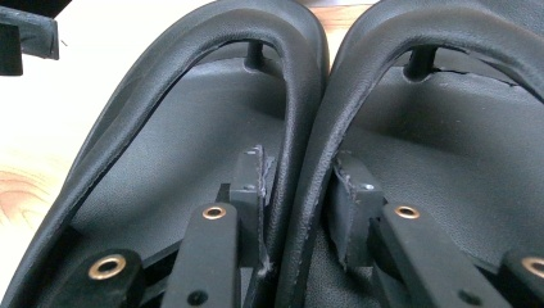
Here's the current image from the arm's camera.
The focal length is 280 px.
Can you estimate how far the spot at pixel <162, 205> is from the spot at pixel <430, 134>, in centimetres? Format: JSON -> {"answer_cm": 14.5}
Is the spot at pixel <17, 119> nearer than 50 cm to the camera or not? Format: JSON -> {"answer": true}
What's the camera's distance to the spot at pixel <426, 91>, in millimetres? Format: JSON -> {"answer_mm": 141}
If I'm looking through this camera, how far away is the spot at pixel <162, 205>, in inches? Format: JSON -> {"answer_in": 6.3}
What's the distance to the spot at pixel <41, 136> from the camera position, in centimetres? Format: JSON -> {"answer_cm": 23.7}
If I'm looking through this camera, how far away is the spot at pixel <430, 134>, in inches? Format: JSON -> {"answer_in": 5.1}
